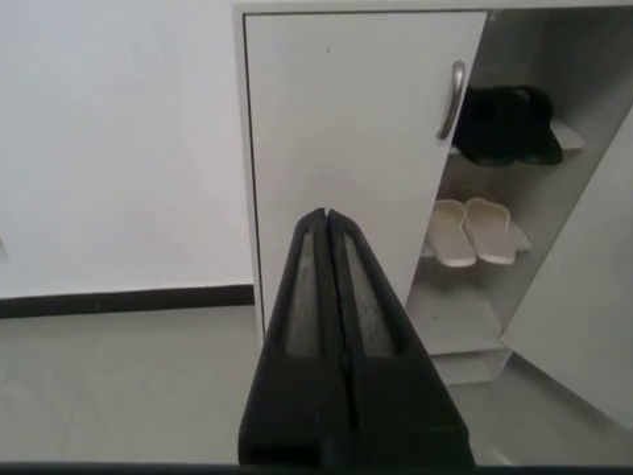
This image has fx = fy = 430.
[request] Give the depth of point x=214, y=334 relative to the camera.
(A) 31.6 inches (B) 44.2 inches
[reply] (B)
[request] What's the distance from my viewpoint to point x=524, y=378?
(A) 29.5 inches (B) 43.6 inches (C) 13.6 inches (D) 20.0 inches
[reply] (B)
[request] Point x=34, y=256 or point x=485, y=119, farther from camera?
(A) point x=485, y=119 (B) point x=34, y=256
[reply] (B)
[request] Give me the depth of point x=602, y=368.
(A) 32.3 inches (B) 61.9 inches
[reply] (A)
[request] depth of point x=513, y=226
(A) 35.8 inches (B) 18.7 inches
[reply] (A)
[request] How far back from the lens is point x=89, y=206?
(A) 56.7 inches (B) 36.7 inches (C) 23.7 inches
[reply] (B)
